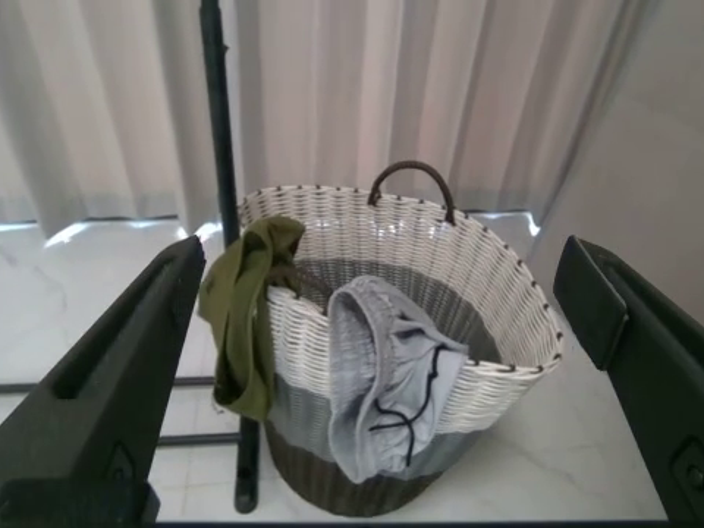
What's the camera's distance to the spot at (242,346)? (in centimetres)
About 57.7 cm.
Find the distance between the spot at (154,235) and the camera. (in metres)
Depth: 1.430 m.
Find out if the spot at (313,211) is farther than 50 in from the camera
No.
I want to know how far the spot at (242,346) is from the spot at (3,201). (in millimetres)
~1251 mm
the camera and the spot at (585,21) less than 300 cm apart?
Yes.
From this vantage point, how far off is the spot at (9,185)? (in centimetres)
Around 135.7 cm.
